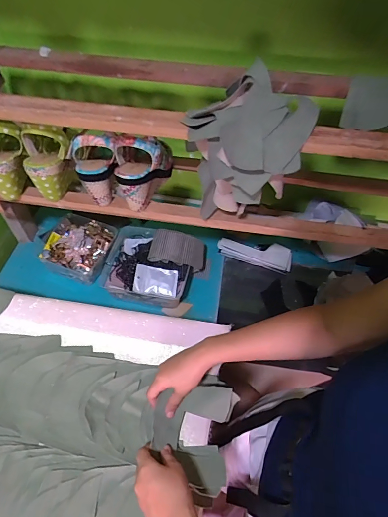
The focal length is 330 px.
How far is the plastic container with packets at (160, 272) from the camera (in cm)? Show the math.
Edges: (104, 267), (205, 267)
Physical size ≈ 24.6 cm
Size in pixels = 205 - 104 = 101 px
Distance = focal length · physical size / size in pixels = 330 · 24.6 / 101 = 80.4 cm
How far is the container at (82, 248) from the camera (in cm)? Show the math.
Edges: (89, 217), (64, 276)
Physical size ≈ 16.0 cm
Size in pixels = √((89 - 64)² + (276 - 217)²) = 64 px
Distance = focal length · physical size / size in pixels = 330 · 16.0 / 64 = 82.5 cm
